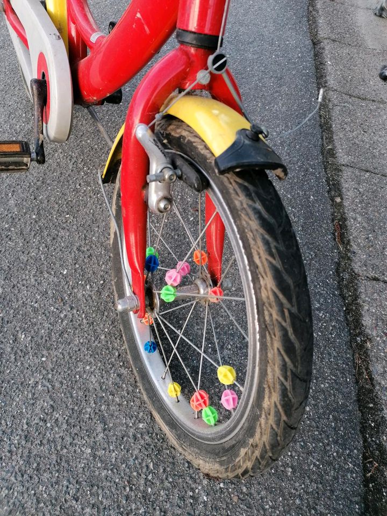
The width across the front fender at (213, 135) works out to 62 mm.
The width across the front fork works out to 119 mm.
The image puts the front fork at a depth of 630 mm.
